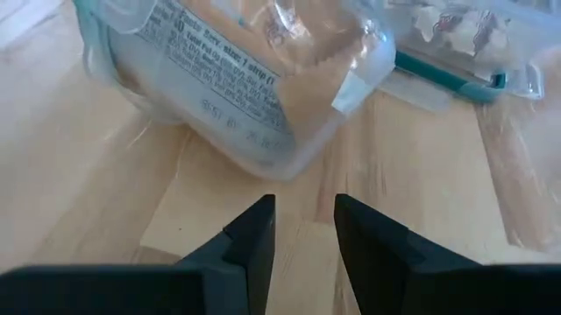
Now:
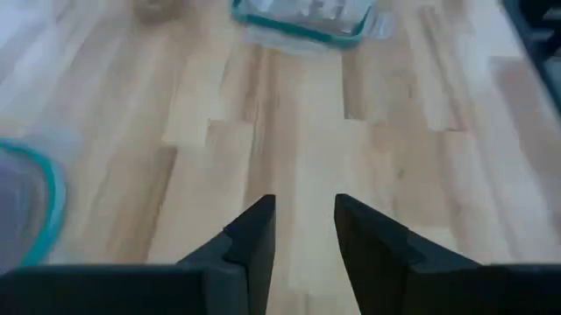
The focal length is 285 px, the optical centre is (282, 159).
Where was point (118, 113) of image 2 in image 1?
[77, 148]
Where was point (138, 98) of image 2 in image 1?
[124, 124]
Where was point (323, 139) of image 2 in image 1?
hidden
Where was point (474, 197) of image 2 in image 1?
out of view
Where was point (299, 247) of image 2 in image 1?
out of view
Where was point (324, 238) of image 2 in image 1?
out of view
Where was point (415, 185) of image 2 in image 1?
out of view
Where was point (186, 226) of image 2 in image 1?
out of view
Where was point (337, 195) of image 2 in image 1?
on the gripper
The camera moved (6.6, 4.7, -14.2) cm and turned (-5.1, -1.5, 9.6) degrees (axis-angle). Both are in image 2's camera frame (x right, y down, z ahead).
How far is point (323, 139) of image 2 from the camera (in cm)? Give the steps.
Match in image 1: hidden, so can't triangulate
Depth ≈ 28.0 cm
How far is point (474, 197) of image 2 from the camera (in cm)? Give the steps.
Match in image 1: out of view, so can't triangulate
Depth ≈ 25.0 cm
